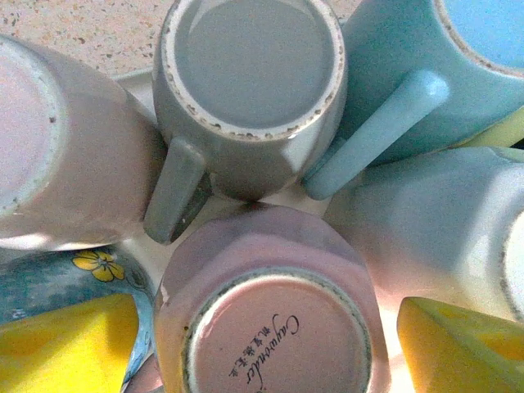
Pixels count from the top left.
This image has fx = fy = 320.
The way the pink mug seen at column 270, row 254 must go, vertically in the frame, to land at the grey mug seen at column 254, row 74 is up.
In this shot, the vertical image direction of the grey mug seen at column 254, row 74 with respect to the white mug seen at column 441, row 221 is up.
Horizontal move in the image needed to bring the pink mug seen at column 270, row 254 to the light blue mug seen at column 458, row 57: right.
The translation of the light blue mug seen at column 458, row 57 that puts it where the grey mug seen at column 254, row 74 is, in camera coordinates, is 61 millimetres to the left, 7 millimetres down and 4 millimetres back.
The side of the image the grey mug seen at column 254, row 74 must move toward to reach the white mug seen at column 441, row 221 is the right.
